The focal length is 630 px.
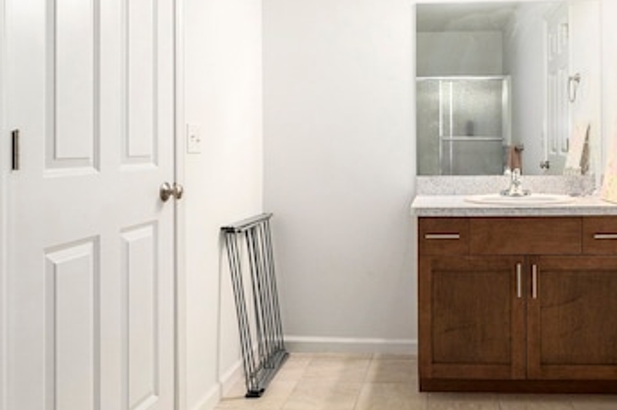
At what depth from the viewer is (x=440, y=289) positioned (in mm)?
2711

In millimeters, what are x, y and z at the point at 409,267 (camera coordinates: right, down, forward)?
(550, 335, 3369)

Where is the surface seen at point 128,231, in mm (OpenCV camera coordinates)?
(-553, 77, 2088)

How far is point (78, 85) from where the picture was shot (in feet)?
5.82

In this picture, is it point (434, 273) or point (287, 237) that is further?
point (287, 237)

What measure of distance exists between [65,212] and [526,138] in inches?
89.8

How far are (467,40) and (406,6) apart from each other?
1.22ft

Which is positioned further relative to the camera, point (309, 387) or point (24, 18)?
point (309, 387)

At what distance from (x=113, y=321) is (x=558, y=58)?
7.89 ft

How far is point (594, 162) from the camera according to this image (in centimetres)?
302

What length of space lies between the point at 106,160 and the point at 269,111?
5.27ft

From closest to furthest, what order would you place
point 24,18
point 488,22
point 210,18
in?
point 24,18 → point 210,18 → point 488,22

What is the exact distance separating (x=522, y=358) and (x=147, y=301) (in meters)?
1.54

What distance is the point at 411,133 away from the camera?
330cm

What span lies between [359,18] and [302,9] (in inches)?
12.4

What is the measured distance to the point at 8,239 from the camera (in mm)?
1543

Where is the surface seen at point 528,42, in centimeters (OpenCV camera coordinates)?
(115, -85, 310)

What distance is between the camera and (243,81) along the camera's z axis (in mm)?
3117

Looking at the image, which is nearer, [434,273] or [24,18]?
[24,18]

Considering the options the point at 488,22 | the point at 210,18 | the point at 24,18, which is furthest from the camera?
the point at 488,22

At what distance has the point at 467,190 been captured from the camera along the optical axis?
10.7 ft

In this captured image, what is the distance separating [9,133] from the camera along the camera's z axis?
152cm

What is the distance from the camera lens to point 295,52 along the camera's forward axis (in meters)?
3.38
